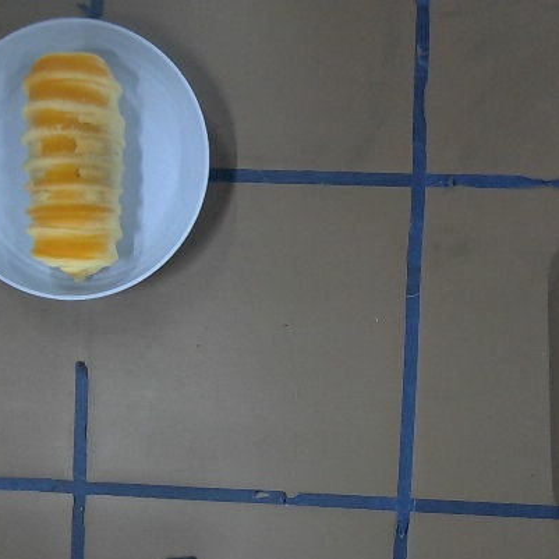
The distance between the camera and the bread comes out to 43.9 cm.
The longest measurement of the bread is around 15.3 cm.
